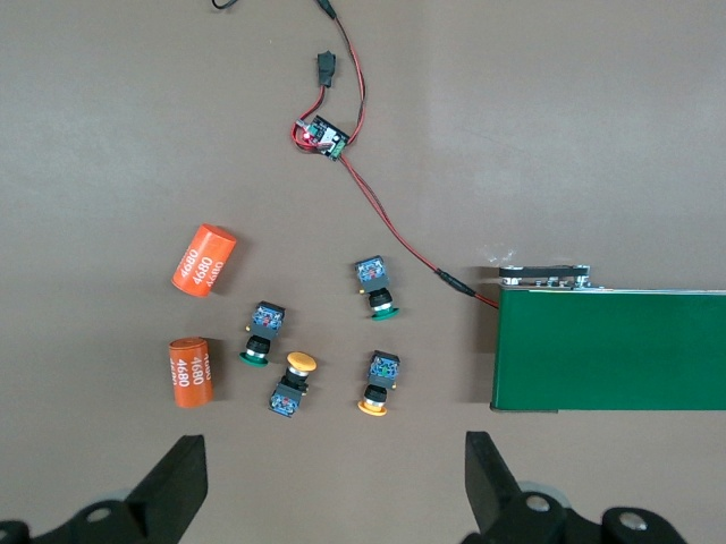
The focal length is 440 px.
The remaining forward travel before the fingers are even with the yellow cap at column 301, row 362 is 390mm.
The left-right offset of the yellow cap at column 301, row 362 with respect to the end effector is 74mm to the left.
